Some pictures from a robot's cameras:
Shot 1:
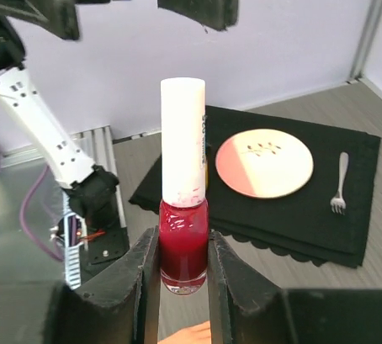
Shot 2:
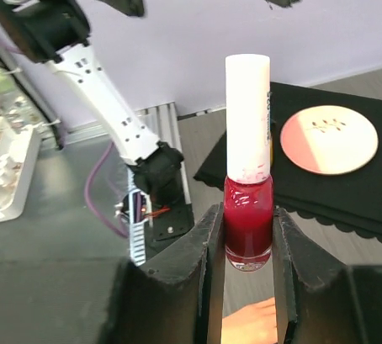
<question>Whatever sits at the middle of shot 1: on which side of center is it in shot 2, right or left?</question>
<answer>right</answer>
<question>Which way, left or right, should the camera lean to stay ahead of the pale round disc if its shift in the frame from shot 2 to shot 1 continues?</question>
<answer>left</answer>
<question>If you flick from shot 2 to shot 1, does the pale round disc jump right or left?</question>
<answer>left</answer>
